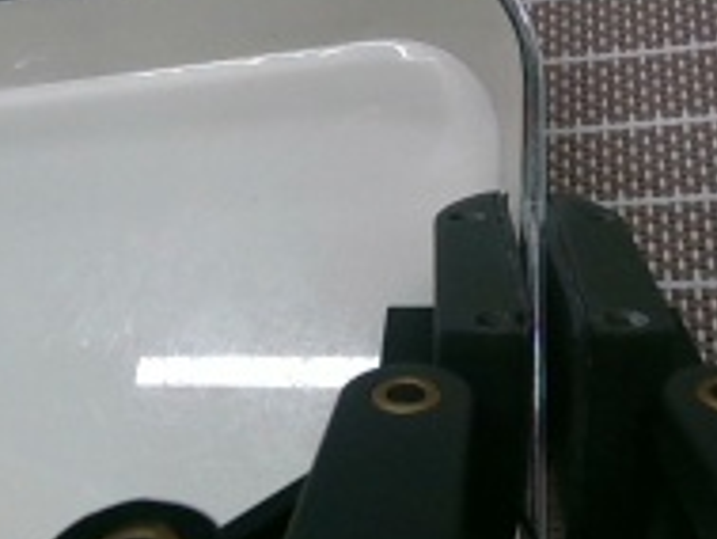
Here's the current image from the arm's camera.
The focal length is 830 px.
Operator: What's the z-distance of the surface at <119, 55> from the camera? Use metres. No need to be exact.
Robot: 0.15 m.
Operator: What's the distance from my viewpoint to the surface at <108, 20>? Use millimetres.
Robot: 144 mm.
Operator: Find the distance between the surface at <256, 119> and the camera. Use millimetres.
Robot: 135 mm.
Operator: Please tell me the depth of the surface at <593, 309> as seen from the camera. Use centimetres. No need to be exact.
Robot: 7 cm.
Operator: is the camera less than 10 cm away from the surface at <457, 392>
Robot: Yes.
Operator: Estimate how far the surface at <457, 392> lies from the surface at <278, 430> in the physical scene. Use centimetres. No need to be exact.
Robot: 4 cm.
